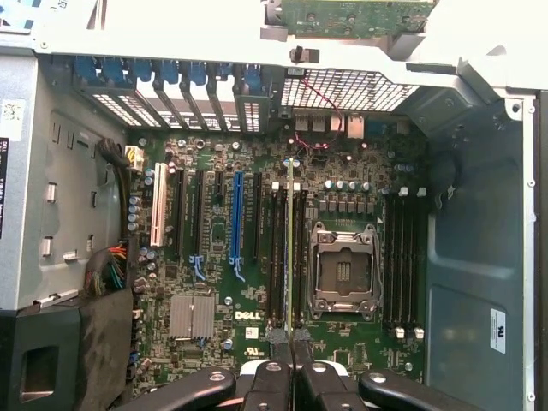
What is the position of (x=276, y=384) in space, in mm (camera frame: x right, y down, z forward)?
(1, 45, 87)

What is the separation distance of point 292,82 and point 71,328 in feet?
0.816

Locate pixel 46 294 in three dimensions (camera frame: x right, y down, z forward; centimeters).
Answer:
(-16.0, 6.1, 23.6)

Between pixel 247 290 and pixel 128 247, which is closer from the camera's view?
pixel 128 247

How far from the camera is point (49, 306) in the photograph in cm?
23.4

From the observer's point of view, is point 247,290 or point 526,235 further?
point 247,290

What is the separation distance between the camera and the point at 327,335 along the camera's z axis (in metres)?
0.358

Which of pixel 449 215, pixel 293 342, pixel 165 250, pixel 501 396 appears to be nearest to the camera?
pixel 293 342

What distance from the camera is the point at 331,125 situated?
1.125 feet

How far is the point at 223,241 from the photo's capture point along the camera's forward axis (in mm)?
360

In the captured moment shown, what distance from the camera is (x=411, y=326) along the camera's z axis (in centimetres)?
35.3

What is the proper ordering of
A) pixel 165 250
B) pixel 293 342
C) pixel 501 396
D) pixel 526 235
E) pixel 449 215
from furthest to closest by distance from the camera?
pixel 165 250
pixel 449 215
pixel 501 396
pixel 526 235
pixel 293 342

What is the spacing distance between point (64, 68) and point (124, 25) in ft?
0.587

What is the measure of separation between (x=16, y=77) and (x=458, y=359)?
0.411 meters

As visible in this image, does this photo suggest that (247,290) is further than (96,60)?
Yes

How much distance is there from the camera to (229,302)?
355mm

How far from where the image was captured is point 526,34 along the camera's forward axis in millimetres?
407

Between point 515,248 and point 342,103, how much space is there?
18.7cm

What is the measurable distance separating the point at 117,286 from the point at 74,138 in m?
0.146

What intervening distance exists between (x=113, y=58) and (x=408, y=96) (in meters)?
0.241

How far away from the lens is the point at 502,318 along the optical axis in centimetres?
25.1

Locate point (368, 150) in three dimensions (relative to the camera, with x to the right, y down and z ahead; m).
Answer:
(0.105, -0.065, 0.372)

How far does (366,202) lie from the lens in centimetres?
36.7
